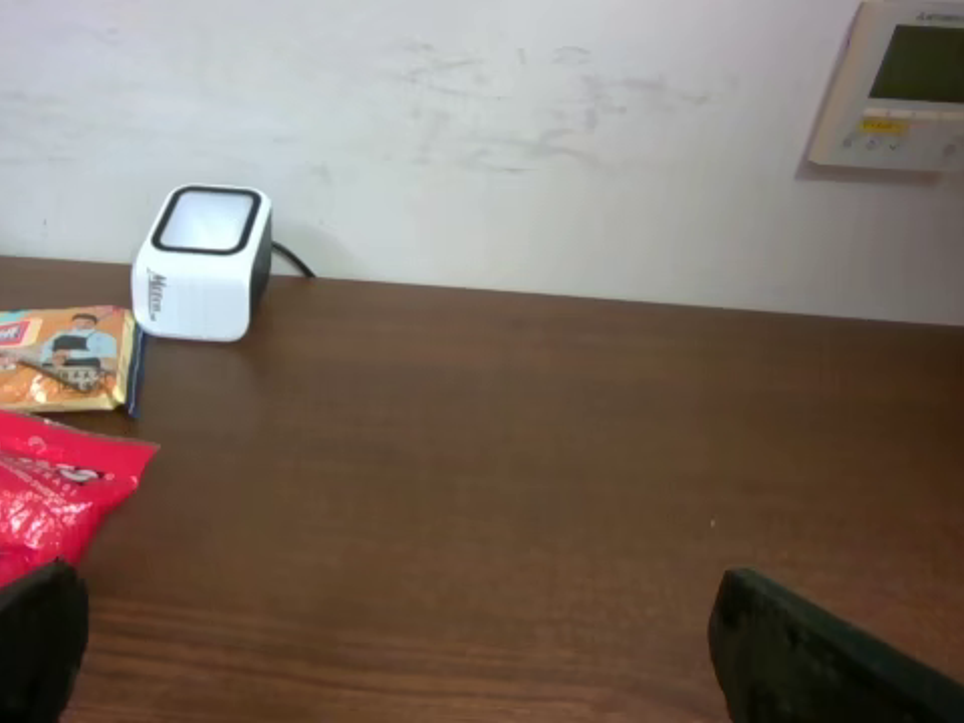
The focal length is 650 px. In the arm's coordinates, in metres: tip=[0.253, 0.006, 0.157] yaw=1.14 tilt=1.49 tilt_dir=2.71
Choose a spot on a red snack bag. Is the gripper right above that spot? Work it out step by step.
Red snack bag: at (3, 485)
Going straight down, the gripper lands: below the image
Offset right in the image: about -0.168 m
Offset up in the image: about 0.156 m
Image right, in the arm's axes = (cos(yaw), sin(yaw)) = (cos(1.14), sin(1.14)) = (0.418, 0.909)
Image up, in the arm's axes = (-sin(yaw), cos(yaw)) = (-0.909, 0.418)
Move = offset right * image right + offset up * image up = -0.168 * (0.418, 0.909) + 0.156 * (-0.909, 0.418) = (-0.212, -0.088) m
New position = tip + move = (0.253, 0.006) + (-0.212, -0.088) = (0.041, -0.082) m
Length of the move = sqrt((-0.212)^2 + (-0.088)^2) = 0.230 m
Lined up (within 0.02 m)? 0.230 >= 0.02, so no
